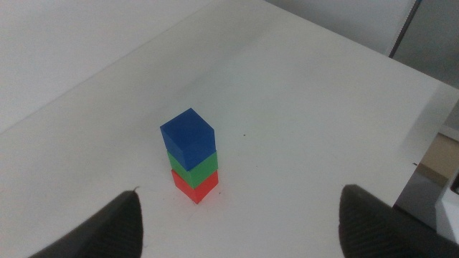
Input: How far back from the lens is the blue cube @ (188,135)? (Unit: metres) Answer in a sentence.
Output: The blue cube @ (188,135) has a depth from the camera of 0.417 m.
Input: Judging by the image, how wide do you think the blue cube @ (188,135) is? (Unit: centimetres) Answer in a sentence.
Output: A gripper closing on the blue cube @ (188,135) needs an opening of about 6.5 cm.
